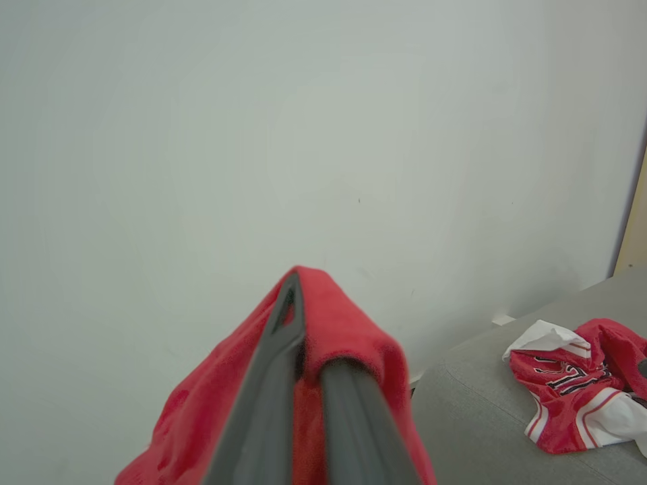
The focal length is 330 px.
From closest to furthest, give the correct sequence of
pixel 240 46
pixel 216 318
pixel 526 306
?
1. pixel 240 46
2. pixel 216 318
3. pixel 526 306

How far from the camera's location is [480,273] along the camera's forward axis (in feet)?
3.257

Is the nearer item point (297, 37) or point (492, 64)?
point (297, 37)

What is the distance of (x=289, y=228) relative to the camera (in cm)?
62.9

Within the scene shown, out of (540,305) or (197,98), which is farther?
(540,305)

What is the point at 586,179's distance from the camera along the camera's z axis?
1193 millimetres

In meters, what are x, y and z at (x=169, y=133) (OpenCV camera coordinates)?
(-0.232, -0.166, 0.485)

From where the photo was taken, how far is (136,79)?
0.448 m

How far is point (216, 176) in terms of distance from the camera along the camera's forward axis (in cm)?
53.5

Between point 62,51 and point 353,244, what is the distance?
0.576m

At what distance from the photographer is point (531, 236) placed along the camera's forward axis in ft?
3.579

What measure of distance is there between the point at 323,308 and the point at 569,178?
1.333 meters

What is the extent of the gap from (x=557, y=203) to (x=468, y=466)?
0.944m

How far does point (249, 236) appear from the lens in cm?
59.0

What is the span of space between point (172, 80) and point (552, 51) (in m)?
0.988

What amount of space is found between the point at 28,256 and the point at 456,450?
723mm

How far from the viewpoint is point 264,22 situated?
1.719 ft

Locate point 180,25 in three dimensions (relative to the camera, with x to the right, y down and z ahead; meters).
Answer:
(-0.204, -0.314, 0.462)

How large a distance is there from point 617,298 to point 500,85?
56.6 centimetres

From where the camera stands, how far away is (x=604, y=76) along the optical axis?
3.576ft

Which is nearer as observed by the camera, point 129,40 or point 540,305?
point 129,40

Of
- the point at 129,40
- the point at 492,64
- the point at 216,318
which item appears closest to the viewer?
the point at 129,40

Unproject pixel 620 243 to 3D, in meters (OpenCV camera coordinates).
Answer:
(1.322, 0.005, 1.510)
